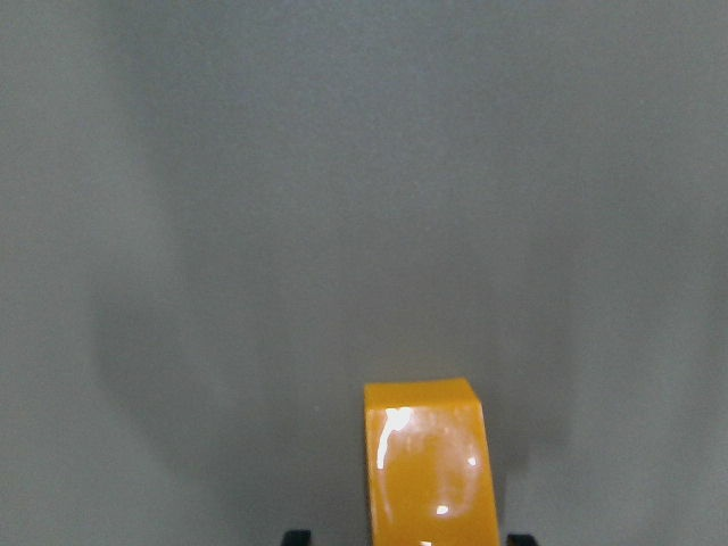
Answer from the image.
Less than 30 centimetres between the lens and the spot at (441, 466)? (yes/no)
Yes

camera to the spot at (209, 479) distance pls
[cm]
15.8 centimetres

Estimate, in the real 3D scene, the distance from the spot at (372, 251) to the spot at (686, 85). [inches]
3.9 inches

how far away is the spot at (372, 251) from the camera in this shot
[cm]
15.0 centimetres

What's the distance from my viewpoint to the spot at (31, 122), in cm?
14.2 centimetres

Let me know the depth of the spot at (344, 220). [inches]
5.8 inches

